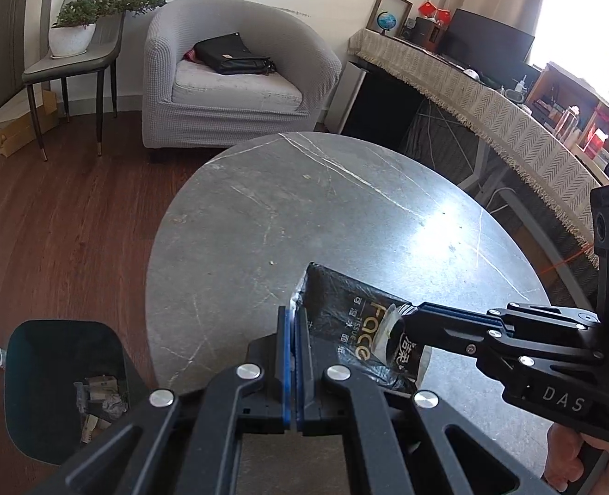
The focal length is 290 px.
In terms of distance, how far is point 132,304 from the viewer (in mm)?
626

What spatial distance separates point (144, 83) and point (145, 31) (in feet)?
1.940

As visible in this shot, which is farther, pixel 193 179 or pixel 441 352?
pixel 193 179

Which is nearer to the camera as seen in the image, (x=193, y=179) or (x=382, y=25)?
(x=193, y=179)

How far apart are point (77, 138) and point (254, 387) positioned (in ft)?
4.903

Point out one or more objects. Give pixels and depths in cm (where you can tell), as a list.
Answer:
- dark green trash bin (63, 391)
- cloth-covered desk (479, 95): 77.3 cm
- potted plant (72, 30)
- cardboard box (21, 132)
- round grey marble table (341, 196): 28.0 cm
- black empty tissue pack wrapper (354, 317): 14.1 cm

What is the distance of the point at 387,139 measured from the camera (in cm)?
163.1

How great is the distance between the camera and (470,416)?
0.156m

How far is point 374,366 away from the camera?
135mm

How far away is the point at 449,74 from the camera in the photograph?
0.868m

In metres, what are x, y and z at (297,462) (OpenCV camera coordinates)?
(-0.002, 0.111, 0.116)

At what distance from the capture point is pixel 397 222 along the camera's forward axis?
0.282 meters

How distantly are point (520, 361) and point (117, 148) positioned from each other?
136.9 centimetres

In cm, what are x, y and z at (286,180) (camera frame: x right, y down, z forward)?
(-1.8, -6.5, 26.9)

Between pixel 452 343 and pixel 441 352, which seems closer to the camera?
pixel 452 343

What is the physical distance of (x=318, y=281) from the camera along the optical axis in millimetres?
147

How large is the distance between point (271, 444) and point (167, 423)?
0.288 ft

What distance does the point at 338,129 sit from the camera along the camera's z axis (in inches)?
60.57
